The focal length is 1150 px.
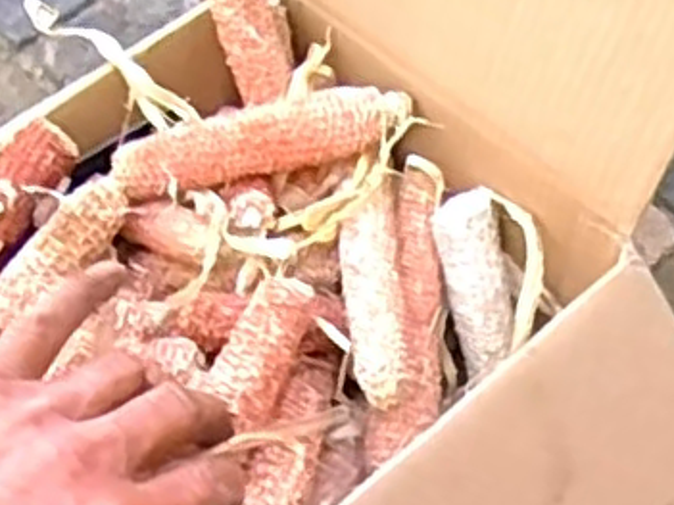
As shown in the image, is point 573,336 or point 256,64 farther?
point 256,64

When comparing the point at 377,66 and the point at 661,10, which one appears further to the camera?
the point at 377,66

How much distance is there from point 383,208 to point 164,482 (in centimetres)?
20.9

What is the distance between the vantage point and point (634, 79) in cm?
44.5

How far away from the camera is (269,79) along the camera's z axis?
540mm

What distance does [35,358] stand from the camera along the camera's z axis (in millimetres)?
383

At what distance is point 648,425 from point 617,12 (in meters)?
0.163

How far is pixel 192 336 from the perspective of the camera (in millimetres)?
483

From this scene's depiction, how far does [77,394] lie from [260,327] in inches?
4.42

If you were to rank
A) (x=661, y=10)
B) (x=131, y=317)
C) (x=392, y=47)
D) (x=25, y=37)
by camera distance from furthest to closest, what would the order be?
(x=25, y=37)
(x=392, y=47)
(x=131, y=317)
(x=661, y=10)

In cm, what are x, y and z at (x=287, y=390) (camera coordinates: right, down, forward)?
(-2.1, 5.8, 48.6)

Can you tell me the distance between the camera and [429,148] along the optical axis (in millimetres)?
537

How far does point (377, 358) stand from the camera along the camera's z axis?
47.0cm

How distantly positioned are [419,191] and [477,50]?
0.077 m

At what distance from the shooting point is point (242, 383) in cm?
45.3

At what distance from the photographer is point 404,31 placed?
1.696 feet

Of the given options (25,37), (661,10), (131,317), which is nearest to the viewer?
(661,10)

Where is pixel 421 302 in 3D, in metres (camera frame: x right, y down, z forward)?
(0.038, 0.022, 0.515)

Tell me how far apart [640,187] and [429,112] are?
4.43 inches

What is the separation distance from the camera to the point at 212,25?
21.82 inches

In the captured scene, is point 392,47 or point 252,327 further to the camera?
point 392,47

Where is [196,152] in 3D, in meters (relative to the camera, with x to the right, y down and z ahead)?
(-0.063, -0.045, 0.515)

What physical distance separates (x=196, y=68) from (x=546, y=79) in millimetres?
175
